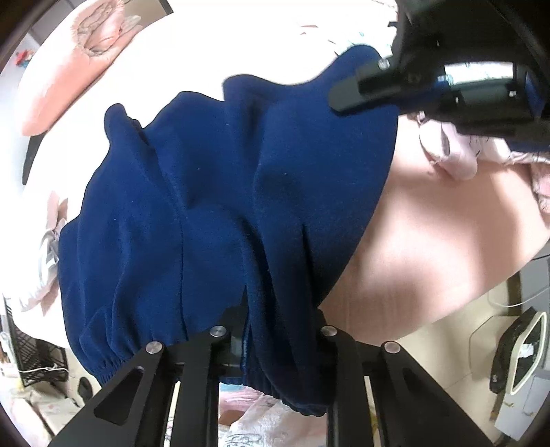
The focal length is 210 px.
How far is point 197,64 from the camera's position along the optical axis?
0.293 metres

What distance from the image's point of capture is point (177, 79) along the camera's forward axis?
290mm

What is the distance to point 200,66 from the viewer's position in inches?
11.34

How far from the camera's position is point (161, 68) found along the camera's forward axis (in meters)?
0.324

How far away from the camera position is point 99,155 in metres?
0.288

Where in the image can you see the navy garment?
(220, 206)

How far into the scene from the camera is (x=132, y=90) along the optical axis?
1.082 feet

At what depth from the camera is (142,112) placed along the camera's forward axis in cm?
28.7

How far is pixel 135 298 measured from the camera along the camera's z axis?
121 millimetres
